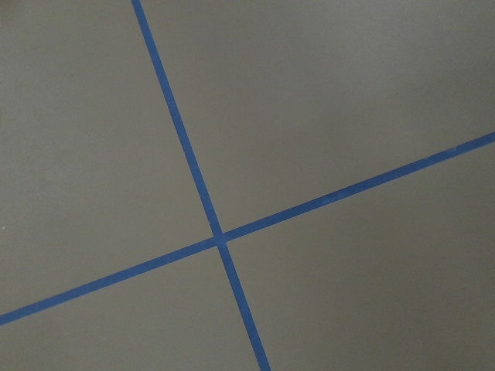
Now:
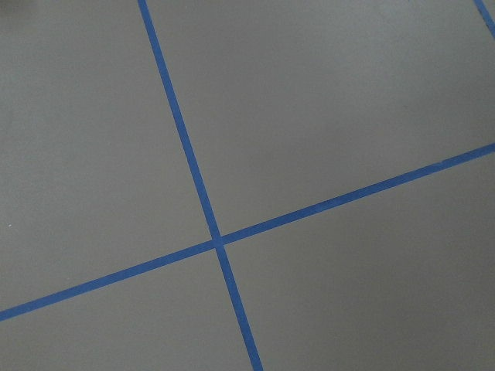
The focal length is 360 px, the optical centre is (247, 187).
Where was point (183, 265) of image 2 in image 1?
[184, 264]
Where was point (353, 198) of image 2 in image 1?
[361, 188]
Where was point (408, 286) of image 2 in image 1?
[421, 280]
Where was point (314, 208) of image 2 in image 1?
[320, 200]
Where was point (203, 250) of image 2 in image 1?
[204, 247]
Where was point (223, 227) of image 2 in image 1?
[224, 224]
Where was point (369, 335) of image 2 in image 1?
[380, 332]
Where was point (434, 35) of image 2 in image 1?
[445, 10]
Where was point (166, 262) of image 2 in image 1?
[167, 261]
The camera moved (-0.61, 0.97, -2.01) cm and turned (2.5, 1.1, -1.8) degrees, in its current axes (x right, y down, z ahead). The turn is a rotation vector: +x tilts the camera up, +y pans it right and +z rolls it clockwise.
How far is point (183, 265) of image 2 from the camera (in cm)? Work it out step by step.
In image 1: (184, 264)
Lens distortion: small
With the camera's turn undone = (184, 264) rotated by (-2.5, -1.1, 1.8) degrees = (173, 279)
Shift in y = 279 − 265 = 14 px
Pixels from centre = 279 − 187 = 92 px
Depth = (focal length × move down − pixels from centre × move ahead) ÷ shift = (360 × 0.97 − 92 × (-2.01)) ÷ 14 = (349.2 − (-184.92)) ÷ 14 = 534.12 ÷ 14 = 38.2 cm
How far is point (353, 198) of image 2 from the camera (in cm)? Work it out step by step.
In image 1: (361, 188)
Lens distortion: small
With the camera's turn undone = (361, 188) rotated by (-2.5, -1.1, 1.8) degrees = (353, 207)
Shift in y = 207 − 198 = 9 px, too small to triangulate
Estimated depth ≈ 39.8 cm
